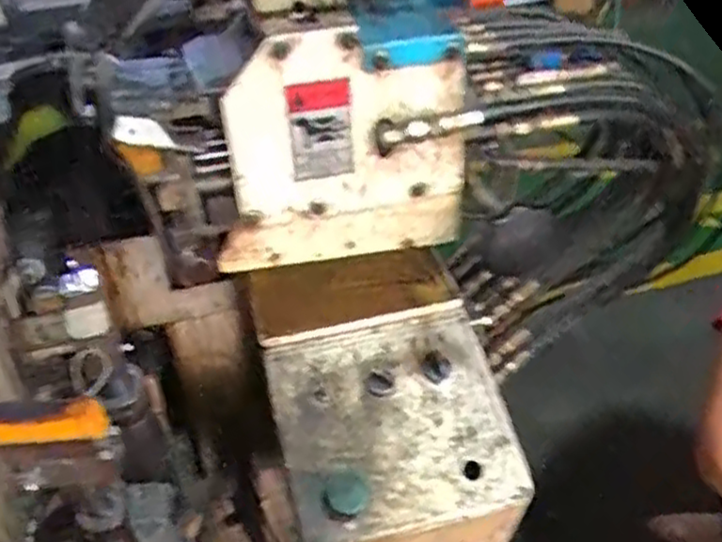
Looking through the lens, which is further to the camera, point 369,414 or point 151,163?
point 369,414

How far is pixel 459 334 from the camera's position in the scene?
0.822 metres

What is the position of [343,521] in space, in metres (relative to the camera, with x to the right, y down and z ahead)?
(-0.017, 0.241, 0.717)

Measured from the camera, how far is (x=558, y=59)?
70.6cm

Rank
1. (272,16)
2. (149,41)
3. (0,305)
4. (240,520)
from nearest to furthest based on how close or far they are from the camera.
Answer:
(272,16), (149,41), (0,305), (240,520)

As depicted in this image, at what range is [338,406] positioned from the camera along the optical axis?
2.516 feet

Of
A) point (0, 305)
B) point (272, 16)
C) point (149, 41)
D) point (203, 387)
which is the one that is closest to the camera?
point (272, 16)

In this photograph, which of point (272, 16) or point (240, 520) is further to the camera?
point (240, 520)

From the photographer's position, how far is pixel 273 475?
3.798 feet

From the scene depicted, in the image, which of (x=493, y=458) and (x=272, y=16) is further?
(x=493, y=458)

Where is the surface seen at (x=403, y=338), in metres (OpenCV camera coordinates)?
(0.047, 0.074, 0.824)

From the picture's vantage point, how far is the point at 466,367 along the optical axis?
803 millimetres

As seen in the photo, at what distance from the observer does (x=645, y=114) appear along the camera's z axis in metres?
0.748

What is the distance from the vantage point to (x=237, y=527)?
4.035 feet

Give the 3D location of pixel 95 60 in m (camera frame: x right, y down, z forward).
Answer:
(-0.226, -0.179, 0.635)

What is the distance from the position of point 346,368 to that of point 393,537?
182 mm

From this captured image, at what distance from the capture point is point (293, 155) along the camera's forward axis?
0.631 meters

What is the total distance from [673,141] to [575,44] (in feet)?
0.551

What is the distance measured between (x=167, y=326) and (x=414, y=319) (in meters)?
0.353

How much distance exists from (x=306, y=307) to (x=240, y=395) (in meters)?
0.353

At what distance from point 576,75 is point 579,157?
0.083 metres

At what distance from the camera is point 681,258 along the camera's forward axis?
880mm

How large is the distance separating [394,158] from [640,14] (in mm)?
283
